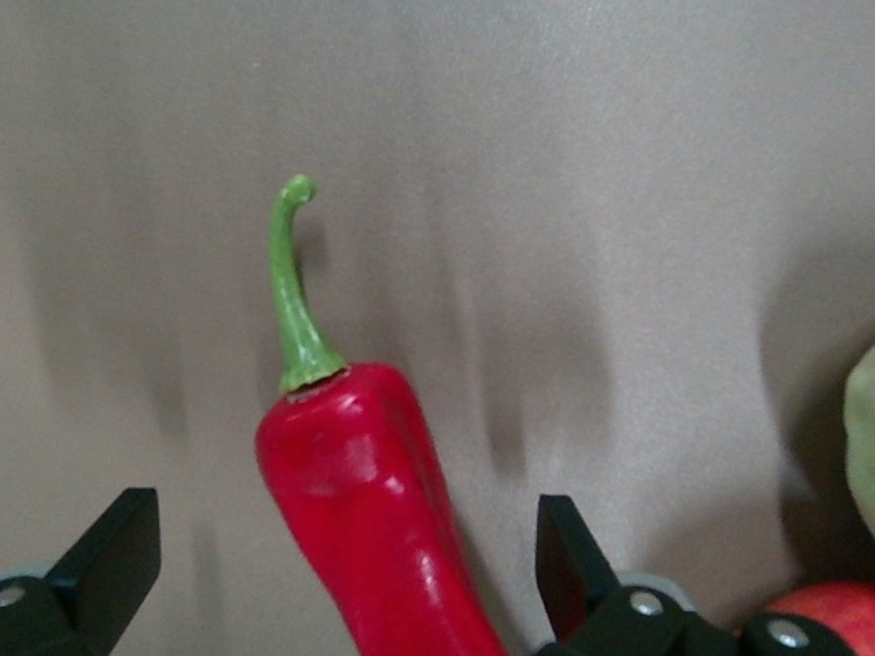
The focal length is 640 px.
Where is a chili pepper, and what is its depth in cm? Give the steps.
Location: (360, 522)
Endpoints: (264, 480), (422, 419)
Size in pixels = sqrt((422 - 264)^2 + (480 - 419)^2) = 169 px
Actual size: about 4.0 cm
Distance from the camera = focal length * actual size / size in pixels = 640 * 4.0 / 169 = 15.1 cm
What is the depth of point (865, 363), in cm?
13.7
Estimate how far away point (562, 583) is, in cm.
12.7
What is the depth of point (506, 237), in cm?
16.5
